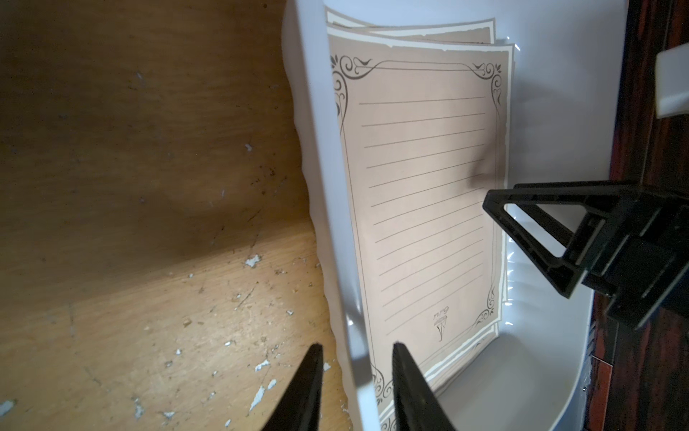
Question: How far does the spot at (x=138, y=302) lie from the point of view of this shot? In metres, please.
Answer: ~0.108 metres

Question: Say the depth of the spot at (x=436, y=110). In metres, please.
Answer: ~0.174 metres

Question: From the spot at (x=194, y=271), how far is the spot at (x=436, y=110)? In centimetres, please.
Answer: ~17.8 centimetres

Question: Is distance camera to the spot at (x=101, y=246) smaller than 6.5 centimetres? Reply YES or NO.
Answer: NO

